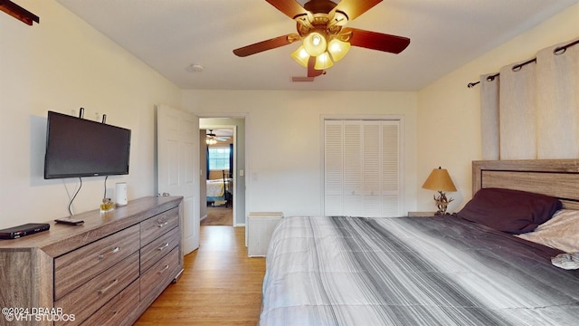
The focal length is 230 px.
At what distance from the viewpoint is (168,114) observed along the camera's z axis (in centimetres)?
285

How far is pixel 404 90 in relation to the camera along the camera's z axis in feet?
11.6

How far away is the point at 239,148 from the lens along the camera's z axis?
15.2 feet

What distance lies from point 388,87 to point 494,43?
132 centimetres

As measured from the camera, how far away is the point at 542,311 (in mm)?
808

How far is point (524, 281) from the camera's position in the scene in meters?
1.02

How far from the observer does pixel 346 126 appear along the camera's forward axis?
3.63 meters

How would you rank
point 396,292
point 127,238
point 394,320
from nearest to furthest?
point 394,320 < point 396,292 < point 127,238

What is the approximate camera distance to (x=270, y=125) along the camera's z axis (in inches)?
140

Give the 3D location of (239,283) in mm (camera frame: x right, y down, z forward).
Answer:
(-515, 1239, 2359)

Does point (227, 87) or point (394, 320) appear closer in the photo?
point (394, 320)

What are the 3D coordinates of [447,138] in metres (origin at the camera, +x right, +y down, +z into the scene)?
(2.03, -0.32, 2.96)

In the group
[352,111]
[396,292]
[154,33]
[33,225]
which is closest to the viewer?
[396,292]

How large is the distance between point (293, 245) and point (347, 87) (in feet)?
8.67

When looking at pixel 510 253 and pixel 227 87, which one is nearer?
pixel 510 253

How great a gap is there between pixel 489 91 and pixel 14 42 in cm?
371

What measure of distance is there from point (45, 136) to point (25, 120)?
0.14 m

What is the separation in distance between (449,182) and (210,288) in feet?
9.24

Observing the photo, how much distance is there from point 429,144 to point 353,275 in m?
2.93

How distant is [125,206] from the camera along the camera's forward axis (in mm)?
2002

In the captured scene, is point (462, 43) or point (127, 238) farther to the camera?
point (462, 43)

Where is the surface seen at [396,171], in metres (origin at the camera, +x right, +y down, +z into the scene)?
(1.70, 0.14, 3.66)

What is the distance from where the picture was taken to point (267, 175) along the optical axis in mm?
3566
